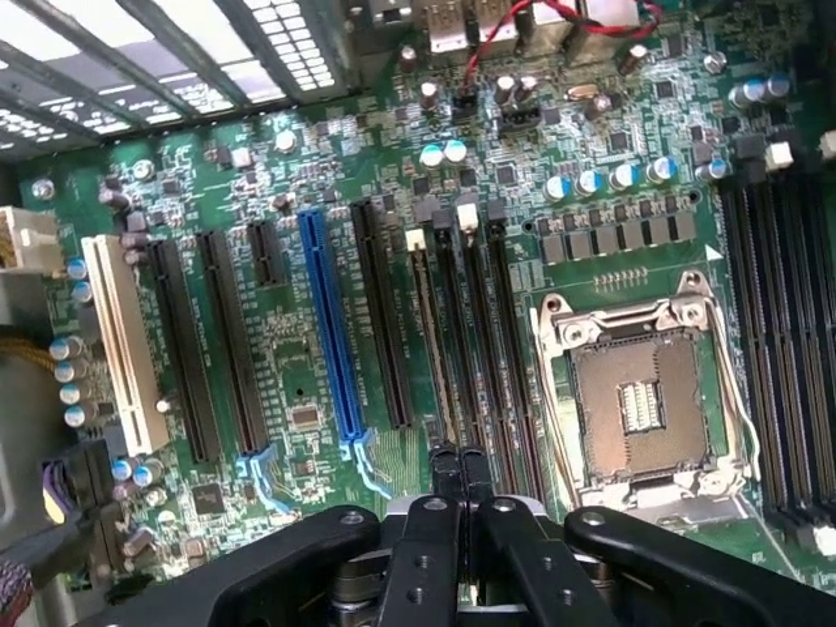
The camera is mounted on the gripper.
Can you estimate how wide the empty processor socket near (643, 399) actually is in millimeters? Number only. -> 48
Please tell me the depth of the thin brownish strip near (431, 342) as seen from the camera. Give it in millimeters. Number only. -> 204
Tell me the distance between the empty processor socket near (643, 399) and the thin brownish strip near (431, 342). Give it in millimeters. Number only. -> 88
